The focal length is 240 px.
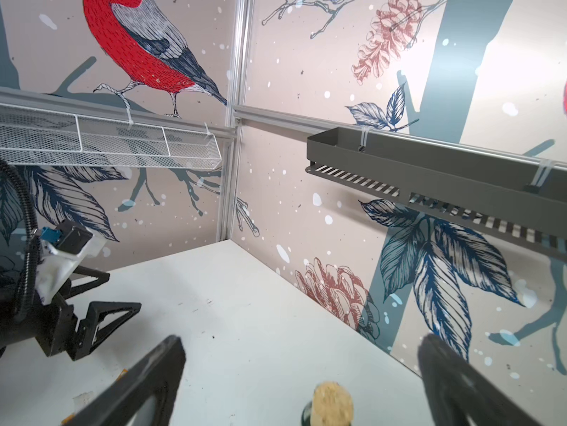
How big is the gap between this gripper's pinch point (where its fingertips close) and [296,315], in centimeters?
51.7

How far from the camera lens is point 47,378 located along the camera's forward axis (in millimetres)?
386

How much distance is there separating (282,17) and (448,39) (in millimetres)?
430

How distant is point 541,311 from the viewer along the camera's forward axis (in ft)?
1.184

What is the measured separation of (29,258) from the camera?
0.298 m

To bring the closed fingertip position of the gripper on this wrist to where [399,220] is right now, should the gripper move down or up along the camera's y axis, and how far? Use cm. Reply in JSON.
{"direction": "up", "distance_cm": 3.5}

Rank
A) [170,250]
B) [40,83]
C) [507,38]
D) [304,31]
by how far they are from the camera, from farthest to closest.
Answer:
[170,250]
[304,31]
[40,83]
[507,38]

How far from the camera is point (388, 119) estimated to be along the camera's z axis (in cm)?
49.5

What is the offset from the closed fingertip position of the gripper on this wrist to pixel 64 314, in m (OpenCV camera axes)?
(-0.277, 0.067, 0.223)

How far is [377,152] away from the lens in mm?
464

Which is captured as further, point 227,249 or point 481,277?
point 227,249

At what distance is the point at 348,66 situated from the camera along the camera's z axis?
0.541 m

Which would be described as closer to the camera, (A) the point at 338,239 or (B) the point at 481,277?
(B) the point at 481,277

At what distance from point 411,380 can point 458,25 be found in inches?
24.65

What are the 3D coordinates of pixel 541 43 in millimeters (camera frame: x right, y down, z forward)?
(393, -240, 330)

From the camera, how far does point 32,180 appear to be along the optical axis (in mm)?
535

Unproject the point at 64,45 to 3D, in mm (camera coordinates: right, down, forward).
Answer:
(-430, -308, 503)

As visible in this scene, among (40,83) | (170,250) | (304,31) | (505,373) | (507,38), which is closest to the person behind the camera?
(507,38)

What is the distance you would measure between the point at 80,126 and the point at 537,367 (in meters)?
0.943

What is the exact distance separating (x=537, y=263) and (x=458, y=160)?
203 mm

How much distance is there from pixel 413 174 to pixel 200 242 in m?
0.740

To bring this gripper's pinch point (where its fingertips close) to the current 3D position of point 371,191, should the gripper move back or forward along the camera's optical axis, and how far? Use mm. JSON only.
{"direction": "forward", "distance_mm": 282}

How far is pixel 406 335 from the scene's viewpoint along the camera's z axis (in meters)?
0.513

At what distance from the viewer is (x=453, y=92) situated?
413 millimetres

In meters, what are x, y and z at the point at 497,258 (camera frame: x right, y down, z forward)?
(0.379, 0.075, 0.395)

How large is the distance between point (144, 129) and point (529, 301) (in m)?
0.842

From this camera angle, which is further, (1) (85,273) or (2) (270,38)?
(2) (270,38)
